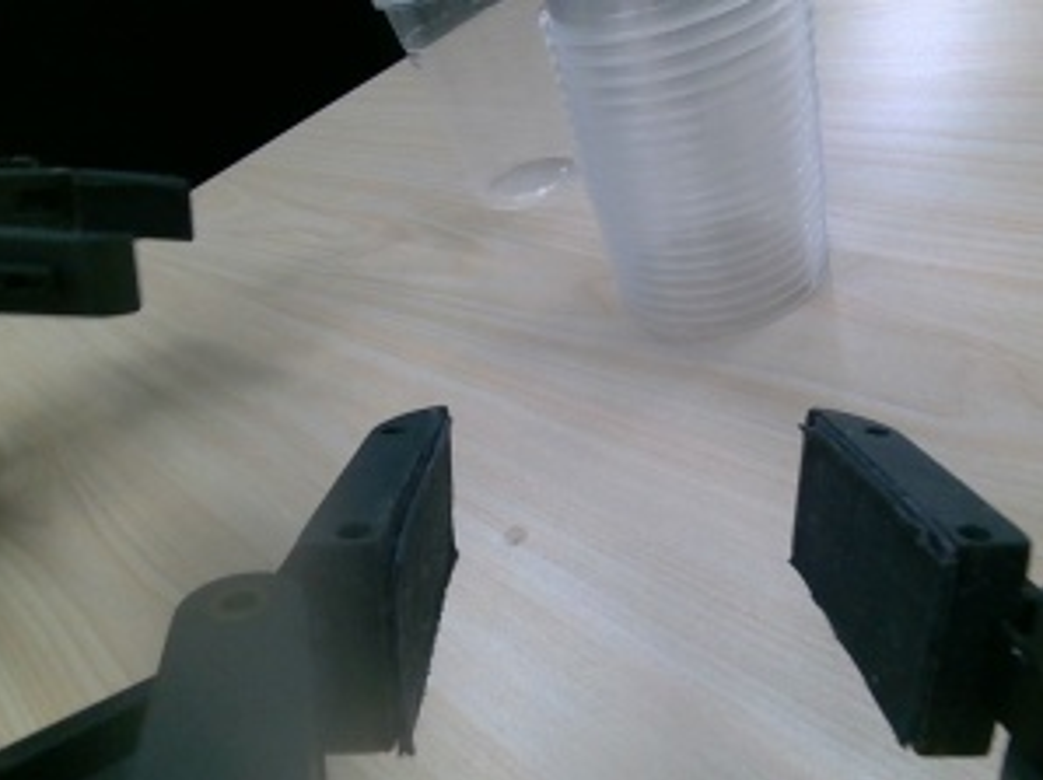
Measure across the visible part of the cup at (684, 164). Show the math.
Physical span ~ 6.6 cm
Edges: (586, 172), (820, 155)
Apparent span = sqrt((820 - 586)**2 + (172 - 155)**2) = 235 px
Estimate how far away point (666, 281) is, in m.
0.228
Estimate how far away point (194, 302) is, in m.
0.367
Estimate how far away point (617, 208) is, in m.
0.221
